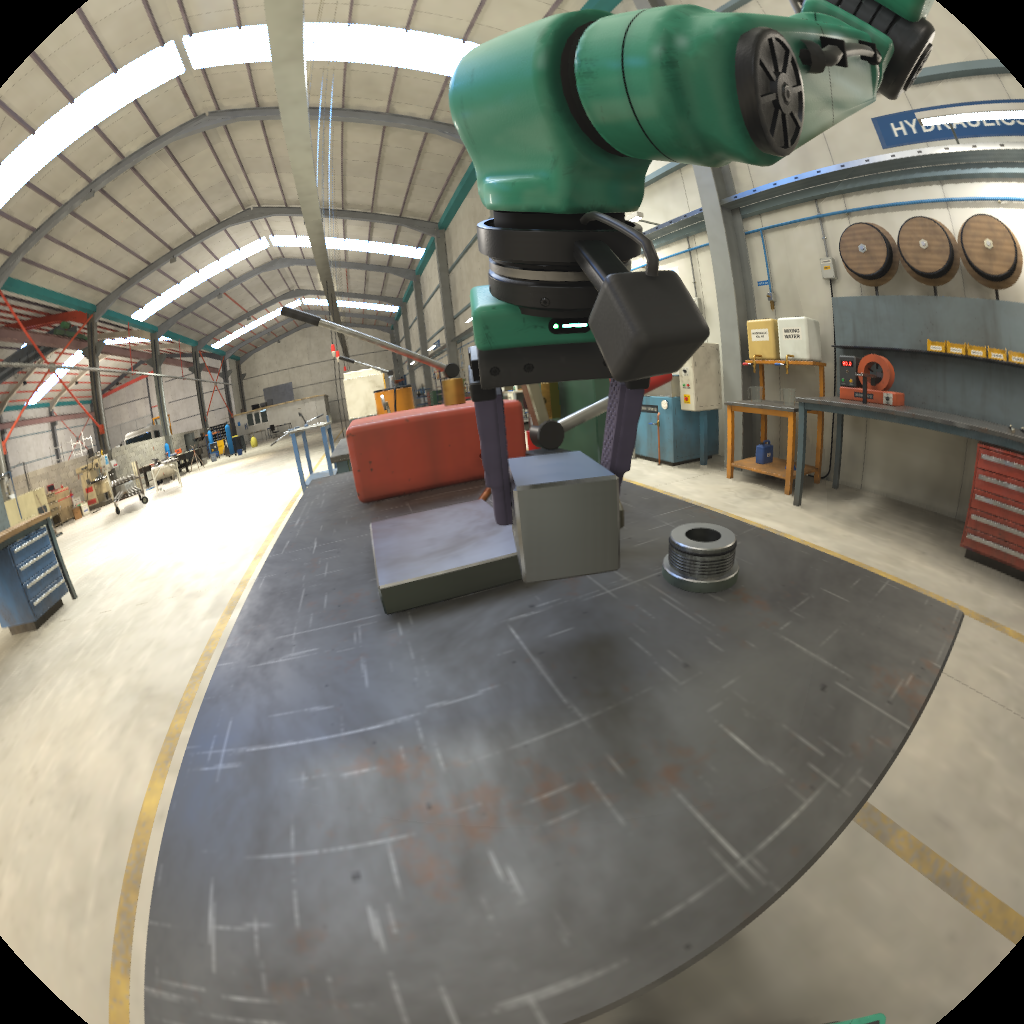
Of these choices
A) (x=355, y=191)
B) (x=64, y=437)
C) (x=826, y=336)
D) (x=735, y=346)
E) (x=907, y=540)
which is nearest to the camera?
(x=907, y=540)

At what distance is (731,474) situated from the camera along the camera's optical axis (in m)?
3.354

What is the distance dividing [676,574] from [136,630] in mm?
2963

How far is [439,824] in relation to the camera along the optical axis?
14.8 centimetres

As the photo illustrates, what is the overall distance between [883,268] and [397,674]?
370.2 cm

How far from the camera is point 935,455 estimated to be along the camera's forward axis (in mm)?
1882

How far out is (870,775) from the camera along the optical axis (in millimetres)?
114

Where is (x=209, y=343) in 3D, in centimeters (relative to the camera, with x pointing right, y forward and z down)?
(-2083.2, 2036.4, -1160.4)

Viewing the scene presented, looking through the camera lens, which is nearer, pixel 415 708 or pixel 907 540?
pixel 415 708

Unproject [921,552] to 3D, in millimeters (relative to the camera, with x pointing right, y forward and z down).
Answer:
(2515, 1529, 249)

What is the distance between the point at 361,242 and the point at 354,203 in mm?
3598

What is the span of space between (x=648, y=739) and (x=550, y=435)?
1.114ft

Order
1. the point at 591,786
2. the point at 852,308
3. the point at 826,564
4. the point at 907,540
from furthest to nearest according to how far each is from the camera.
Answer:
the point at 852,308, the point at 907,540, the point at 826,564, the point at 591,786

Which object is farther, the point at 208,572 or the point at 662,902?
the point at 208,572

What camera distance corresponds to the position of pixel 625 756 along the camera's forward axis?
0.178 m

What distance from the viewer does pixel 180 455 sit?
11.714m

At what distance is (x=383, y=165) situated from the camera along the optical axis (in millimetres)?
8189

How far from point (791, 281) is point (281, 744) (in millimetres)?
4481

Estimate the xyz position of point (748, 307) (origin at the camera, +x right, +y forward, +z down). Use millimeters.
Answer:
(2418, 3231, -2091)

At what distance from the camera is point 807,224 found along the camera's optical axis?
2.298 m

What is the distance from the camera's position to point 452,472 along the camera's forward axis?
0.761 metres

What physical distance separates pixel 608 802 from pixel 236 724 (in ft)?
0.800

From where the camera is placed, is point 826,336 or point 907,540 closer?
point 907,540
